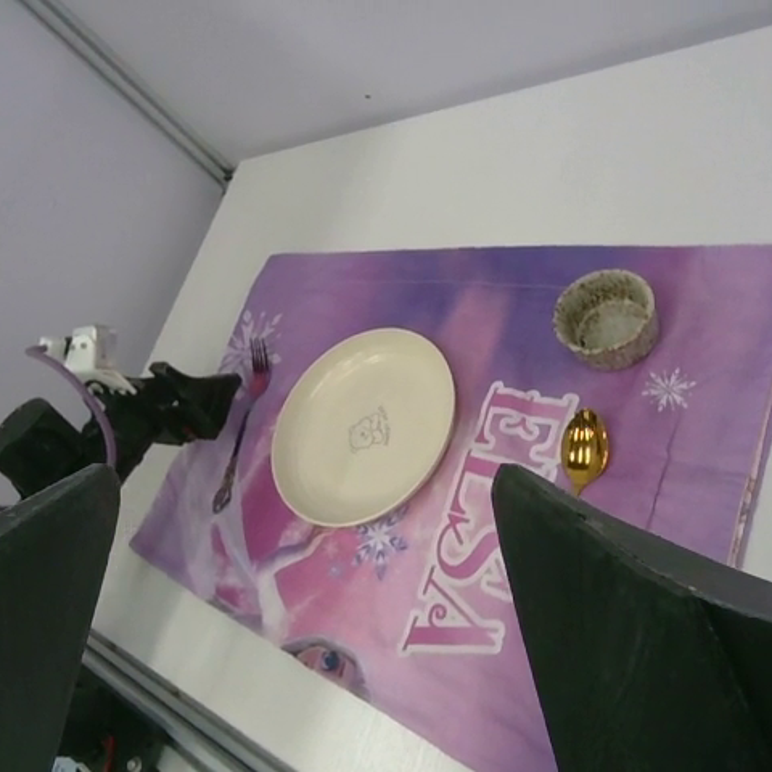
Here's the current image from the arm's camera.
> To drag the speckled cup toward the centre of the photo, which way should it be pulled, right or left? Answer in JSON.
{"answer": "left"}
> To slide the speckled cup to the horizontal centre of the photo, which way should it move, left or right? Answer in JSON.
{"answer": "left"}
